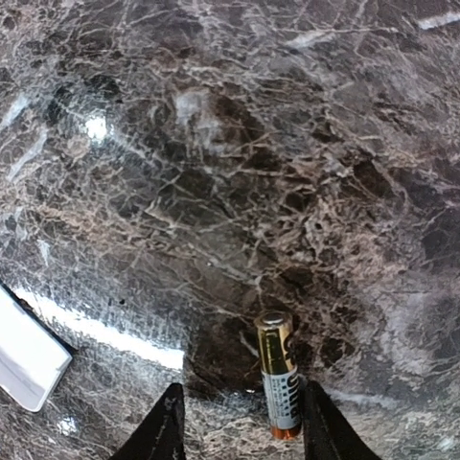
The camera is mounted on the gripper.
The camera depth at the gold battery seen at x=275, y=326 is 8.3 cm.
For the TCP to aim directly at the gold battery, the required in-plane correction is 0.8 cm right and 2.9 cm up.
